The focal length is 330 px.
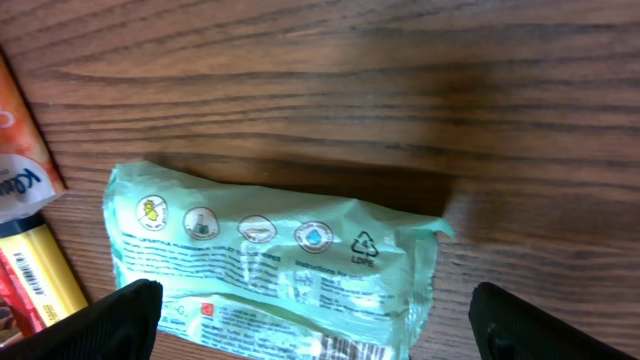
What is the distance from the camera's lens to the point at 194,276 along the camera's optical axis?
0.122 m

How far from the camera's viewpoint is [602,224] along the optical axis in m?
0.097

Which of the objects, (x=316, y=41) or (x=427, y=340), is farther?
(x=427, y=340)

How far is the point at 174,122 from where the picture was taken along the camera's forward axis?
0.425ft

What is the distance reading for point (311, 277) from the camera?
108 mm

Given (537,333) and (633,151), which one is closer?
(537,333)

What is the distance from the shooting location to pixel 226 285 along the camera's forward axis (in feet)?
0.396

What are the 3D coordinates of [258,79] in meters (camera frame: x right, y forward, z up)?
(-0.021, 0.114, 0.035)

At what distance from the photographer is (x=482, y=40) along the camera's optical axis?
9.1cm

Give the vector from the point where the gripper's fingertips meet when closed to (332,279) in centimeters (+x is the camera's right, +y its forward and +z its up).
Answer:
(0.5, 1.1, 0.2)

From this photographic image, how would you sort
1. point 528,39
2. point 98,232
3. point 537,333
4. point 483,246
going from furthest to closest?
point 98,232 > point 483,246 > point 528,39 > point 537,333

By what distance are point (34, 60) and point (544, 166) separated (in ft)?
0.663

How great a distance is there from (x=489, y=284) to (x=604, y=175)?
0.047 m

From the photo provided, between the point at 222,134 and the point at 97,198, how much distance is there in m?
0.082

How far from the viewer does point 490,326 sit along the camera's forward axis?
0.084 metres

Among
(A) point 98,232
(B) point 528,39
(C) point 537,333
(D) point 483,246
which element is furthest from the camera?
(A) point 98,232

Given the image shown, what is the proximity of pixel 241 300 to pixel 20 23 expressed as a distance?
0.147 m

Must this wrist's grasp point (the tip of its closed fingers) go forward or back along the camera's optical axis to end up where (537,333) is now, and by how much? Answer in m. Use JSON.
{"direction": "back", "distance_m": 0.028}

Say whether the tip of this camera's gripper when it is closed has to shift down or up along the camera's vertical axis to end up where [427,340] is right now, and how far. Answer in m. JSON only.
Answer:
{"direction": "down", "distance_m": 0.030}

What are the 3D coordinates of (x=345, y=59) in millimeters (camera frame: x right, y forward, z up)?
(9, 103, 38)

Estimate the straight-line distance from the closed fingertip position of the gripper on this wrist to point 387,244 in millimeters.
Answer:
27

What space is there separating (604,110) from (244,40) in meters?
0.110

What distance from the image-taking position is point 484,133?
9.9 cm

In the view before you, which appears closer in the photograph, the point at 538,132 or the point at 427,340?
the point at 538,132

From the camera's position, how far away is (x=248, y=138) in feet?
0.401

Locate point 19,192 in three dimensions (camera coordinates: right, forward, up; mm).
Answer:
(-134, 145, -6)
